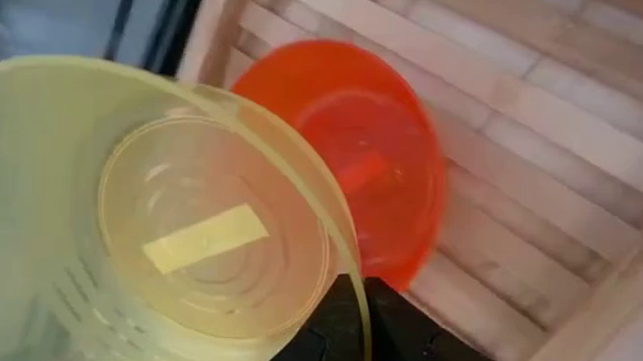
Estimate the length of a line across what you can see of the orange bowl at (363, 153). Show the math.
Actual span ≈ 11.4 cm
Opposite edges: (290, 44), (434, 246)
Span in pixels = √((434 - 290)² + (246 - 44)²) = 248 px
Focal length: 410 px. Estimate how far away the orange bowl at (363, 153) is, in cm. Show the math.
Distance = focal length · actual span / span in pixels = 410 · 11.4 / 248 = 18.8 cm
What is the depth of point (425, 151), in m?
0.189
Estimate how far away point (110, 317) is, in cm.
13.8
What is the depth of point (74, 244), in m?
0.133
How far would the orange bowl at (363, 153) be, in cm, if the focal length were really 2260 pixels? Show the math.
Distance = focal length · actual span / span in pixels = 2260 · 11.4 / 248 = 103.9 cm
